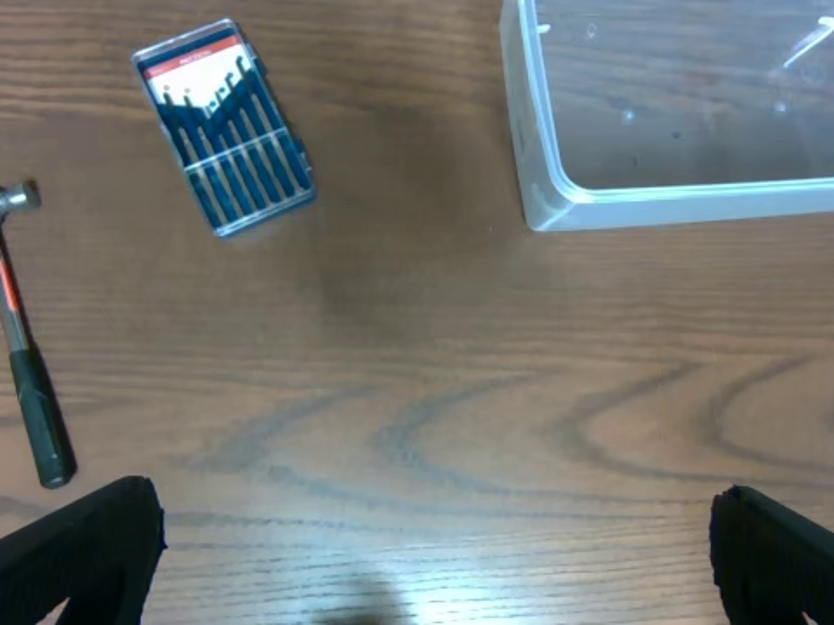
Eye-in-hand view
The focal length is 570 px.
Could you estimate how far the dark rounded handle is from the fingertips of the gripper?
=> Roughly 31.6 cm.
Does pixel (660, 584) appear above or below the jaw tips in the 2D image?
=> Below.
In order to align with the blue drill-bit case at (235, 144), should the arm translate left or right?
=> Left.
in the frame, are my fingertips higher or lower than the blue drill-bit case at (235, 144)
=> Lower.
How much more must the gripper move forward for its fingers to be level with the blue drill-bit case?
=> Roughly 29.8 cm.
